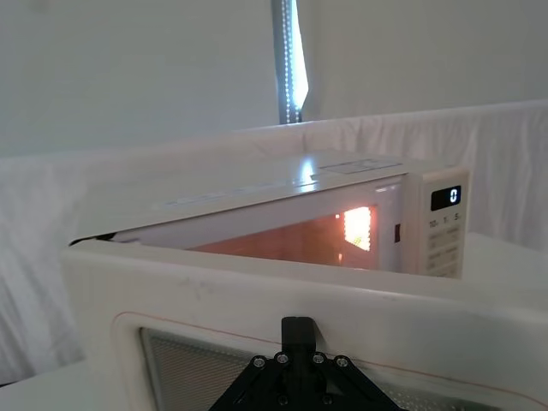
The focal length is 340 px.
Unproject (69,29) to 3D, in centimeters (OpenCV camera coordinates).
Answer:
(-41.1, -34.9, 66.6)

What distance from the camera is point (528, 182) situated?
1.03 meters

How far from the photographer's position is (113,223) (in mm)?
278

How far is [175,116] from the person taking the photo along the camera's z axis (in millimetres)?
802

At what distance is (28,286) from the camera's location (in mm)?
513

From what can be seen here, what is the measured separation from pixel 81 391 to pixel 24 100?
55.7 centimetres

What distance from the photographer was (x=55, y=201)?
506mm

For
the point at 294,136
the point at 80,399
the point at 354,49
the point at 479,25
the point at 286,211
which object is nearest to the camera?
the point at 286,211

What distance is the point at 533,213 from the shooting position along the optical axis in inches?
42.44

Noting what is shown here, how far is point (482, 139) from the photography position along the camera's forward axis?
35.42 inches

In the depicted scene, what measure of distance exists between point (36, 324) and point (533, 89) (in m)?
1.71

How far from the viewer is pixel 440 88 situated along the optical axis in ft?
3.65

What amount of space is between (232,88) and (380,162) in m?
0.52

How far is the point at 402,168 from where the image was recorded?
41.2 centimetres

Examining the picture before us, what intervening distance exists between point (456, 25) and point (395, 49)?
255 millimetres

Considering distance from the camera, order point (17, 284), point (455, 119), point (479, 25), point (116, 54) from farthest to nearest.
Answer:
point (479, 25)
point (455, 119)
point (116, 54)
point (17, 284)

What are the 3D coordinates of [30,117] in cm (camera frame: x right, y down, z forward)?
(-49.5, -17.6, 67.4)

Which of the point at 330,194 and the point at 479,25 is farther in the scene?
the point at 479,25

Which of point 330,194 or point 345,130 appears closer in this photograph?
point 330,194

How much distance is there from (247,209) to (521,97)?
57.47 inches

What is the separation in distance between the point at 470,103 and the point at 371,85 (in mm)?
444

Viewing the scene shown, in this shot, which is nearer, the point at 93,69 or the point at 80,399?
the point at 80,399

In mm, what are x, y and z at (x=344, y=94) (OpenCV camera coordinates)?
(193, -318, 971)
